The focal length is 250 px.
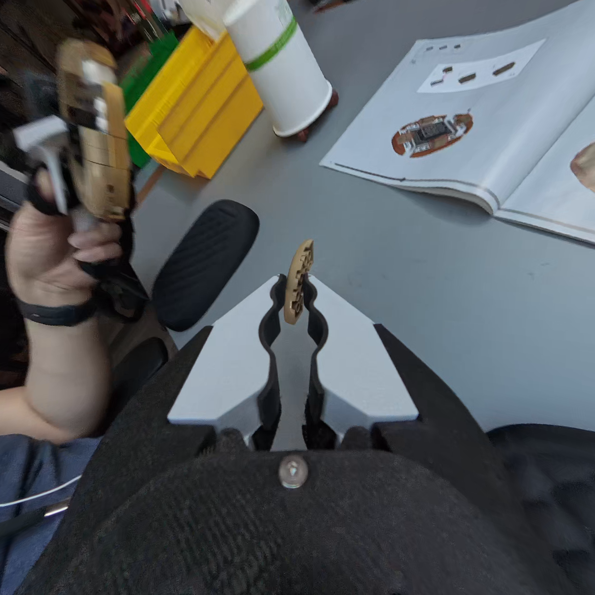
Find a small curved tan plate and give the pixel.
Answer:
(297, 283)

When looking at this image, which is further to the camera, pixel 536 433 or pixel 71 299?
pixel 71 299

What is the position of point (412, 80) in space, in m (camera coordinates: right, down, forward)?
(0.124, -0.233, 0.269)

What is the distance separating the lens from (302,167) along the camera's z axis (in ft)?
1.026

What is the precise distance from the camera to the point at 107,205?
6.20 inches

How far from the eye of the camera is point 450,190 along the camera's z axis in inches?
7.32

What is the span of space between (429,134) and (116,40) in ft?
19.895

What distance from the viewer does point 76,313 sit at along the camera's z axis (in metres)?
0.284

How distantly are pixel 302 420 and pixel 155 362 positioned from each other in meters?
0.308

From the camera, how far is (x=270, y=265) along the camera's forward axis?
27.6 cm

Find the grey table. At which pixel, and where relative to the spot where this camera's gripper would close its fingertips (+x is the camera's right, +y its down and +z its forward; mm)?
(418, 289), offset (92, 8, 32)

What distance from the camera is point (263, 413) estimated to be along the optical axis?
7.3cm

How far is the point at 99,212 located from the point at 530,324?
27.4 cm

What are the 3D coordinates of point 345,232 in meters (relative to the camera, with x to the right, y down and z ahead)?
(0.046, -0.063, 0.240)

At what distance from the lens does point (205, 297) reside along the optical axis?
0.296 meters

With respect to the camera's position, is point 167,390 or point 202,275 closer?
point 167,390

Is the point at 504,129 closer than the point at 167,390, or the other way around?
the point at 167,390

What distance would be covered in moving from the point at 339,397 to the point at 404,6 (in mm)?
503

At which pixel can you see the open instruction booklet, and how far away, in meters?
(483,128), 0.193 meters

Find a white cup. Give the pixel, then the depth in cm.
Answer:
[283,71], 26.9 cm

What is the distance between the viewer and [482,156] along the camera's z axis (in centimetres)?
18.2
